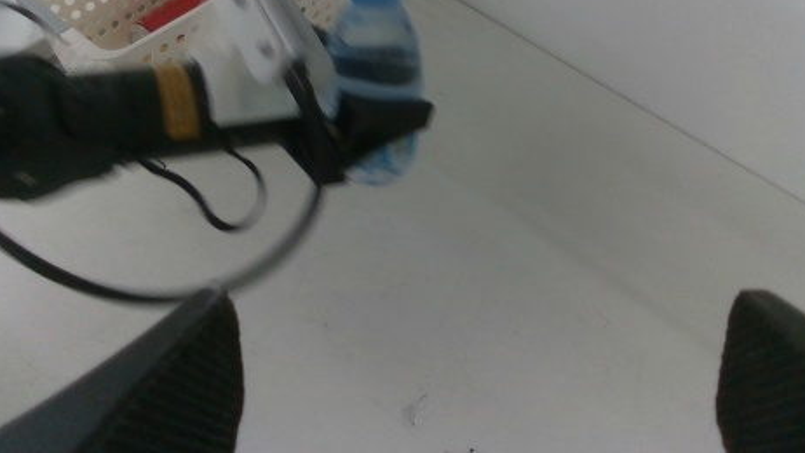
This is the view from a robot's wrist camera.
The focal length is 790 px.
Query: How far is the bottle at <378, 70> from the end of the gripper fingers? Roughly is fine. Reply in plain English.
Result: 343 mm.
